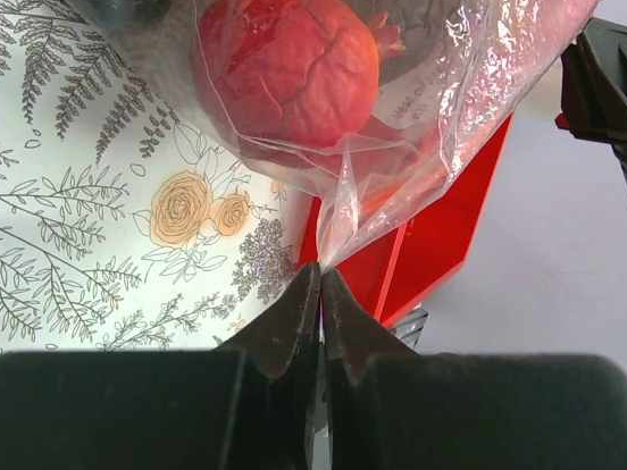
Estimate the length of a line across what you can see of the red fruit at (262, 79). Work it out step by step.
Physical span ≈ 5.6 cm
Edges: (207, 111), (362, 24)
Apparent span = √((362 − 207)² + (111 − 24)²) = 178 px
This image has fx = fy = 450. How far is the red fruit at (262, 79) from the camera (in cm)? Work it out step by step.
Distance = focal length × physical span / apparent span = 450 × 5.6 / 178 = 14.2 cm
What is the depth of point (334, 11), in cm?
13.5
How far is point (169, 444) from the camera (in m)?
0.029
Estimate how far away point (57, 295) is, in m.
0.185
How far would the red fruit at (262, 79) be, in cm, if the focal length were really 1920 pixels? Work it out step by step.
Distance = focal length × physical span / apparent span = 1920 × 5.6 / 178 = 60.4 cm
